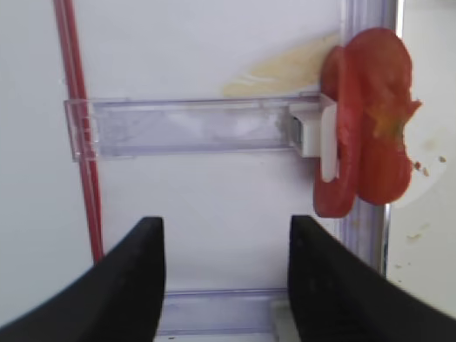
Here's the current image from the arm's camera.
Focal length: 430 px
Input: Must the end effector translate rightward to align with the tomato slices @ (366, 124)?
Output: Yes
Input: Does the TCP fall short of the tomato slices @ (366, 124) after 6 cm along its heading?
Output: Yes
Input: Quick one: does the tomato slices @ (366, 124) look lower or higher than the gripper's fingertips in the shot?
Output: Higher
